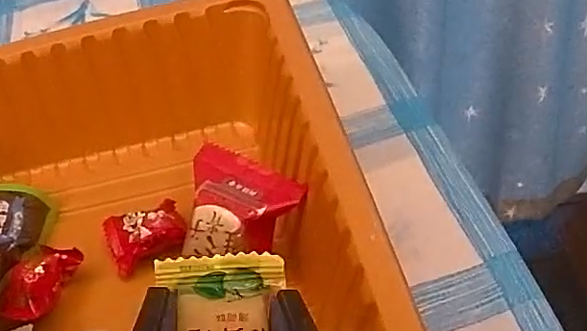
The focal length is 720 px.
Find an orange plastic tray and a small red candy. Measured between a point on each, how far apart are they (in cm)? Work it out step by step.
Orange plastic tray: pixel (98, 114), depth: about 37.8 cm
Small red candy: pixel (34, 284), depth: about 30.1 cm
Offset in the image plane: about 7.7 cm
Depth offset = 37.8 - 30.1 = 7.7 cm
Straight-line distance = sqrt(offset in the image plane^2 + depth offset^2) = sqrt(7.7^2 + 7.7^2) = 10.9 cm
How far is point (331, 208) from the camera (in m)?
0.252
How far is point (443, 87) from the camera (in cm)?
100.3
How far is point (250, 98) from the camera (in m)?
0.376
